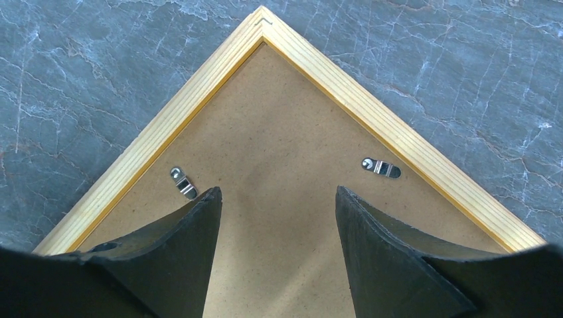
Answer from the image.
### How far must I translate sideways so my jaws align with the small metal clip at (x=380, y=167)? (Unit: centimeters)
Should be 5.9 centimeters to the right.

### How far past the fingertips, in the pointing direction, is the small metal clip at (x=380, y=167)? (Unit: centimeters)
Roughly 2.1 centimeters.

